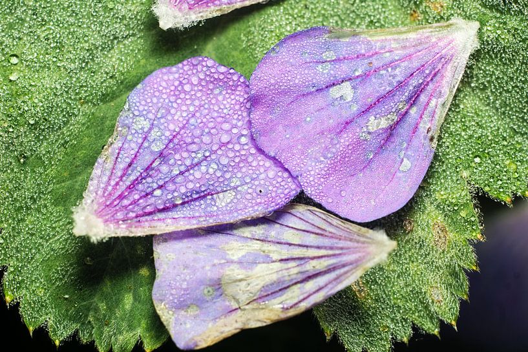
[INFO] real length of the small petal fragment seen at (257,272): 16 mm
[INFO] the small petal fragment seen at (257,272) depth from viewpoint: 62 mm
